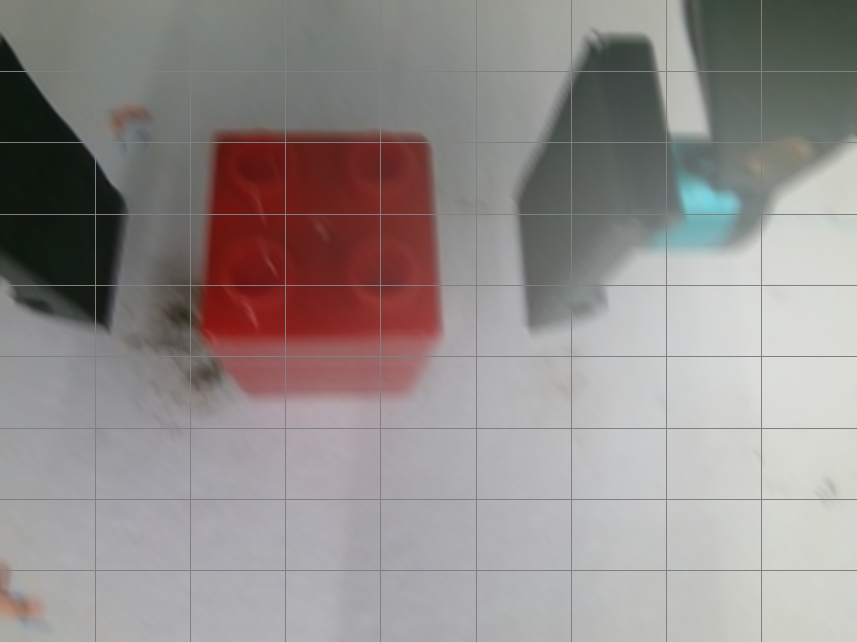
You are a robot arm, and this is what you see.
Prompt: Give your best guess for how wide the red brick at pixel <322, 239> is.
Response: 3.0 centimeters

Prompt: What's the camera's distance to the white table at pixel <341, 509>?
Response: 10.4 centimeters

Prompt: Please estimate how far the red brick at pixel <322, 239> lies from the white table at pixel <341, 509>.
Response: 5.2 centimeters

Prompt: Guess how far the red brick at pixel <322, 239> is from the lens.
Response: 7.6 centimeters

